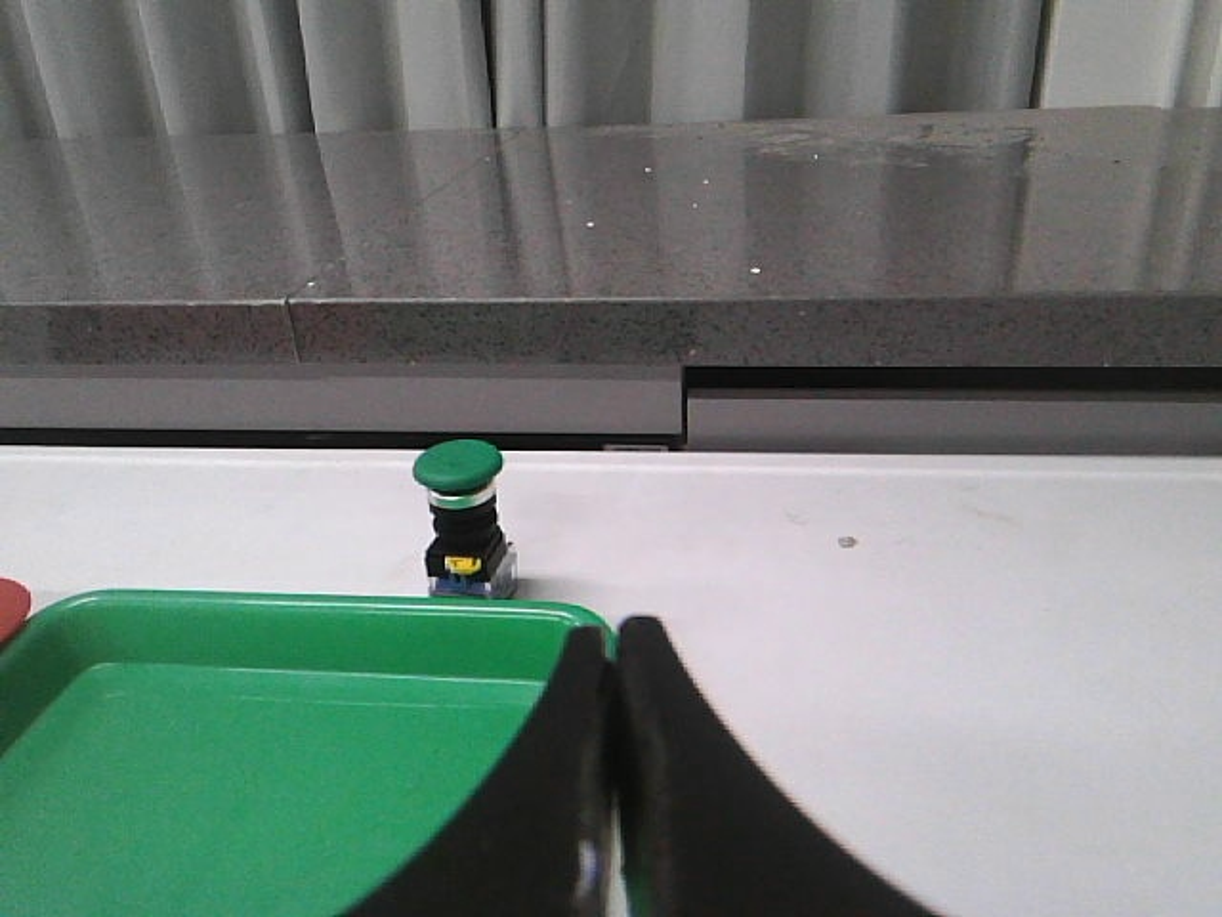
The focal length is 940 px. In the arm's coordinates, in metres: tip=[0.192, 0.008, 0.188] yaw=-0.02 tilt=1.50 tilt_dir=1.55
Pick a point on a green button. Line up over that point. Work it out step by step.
Green button: at (464, 520)
Spot straight below the gripper: below the image
Offset right in the image ≈ -0.070 m
Offset up in the image ≈ 0.254 m
Image right, in the arm's axes = (cos(yaw), sin(yaw)) = (cos(-0.02), sin(-0.02)) = (1.000, -0.020)
Image up, in the arm's axes = (-sin(yaw), cos(yaw)) = (0.020, 1.000)
Move = offset right × image right + offset up × image up = -0.070 × (1.000, -0.020) + 0.254 × (0.020, 1.000) = (-0.065, 0.255) m
Target = tip + move = (0.192, 0.008) + (-0.065, 0.255) = (0.127, 0.263) m
Distance to move = √((-0.065)² + 0.255²) = 0.263 m
Lined up before moving (within 0.02 m)? 0.263 ≥ 0.02, so no
